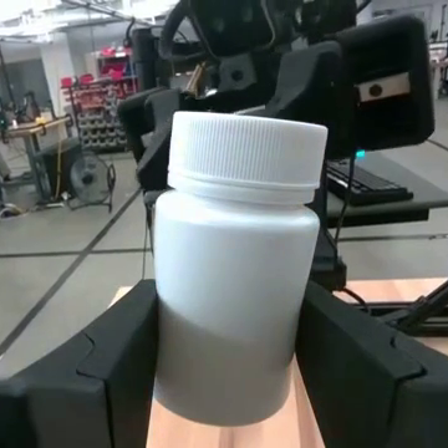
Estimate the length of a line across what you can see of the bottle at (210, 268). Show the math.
Real span ≈ 3.5 cm
Endpoints: (154, 263), (308, 277)
Span in the image = √((308 − 154)² + (277 − 263)²) = 155 px
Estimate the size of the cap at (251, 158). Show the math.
Real span ≈ 3.2 cm
Endpoints: (171, 150), (321, 166)
Span in the image = √((321 − 171)² + (166 − 150)²) = 151 px
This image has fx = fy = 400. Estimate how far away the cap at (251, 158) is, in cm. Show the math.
Depth = focal length × real span / span in the image = 400 × 3.2 / 151 = 8.5 cm
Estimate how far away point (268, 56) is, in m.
0.233
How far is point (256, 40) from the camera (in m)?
0.229
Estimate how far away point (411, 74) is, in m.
0.187
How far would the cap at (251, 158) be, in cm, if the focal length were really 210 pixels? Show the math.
Depth = focal length × real span / span in the image = 210 × 3.2 / 151 = 4.5 cm
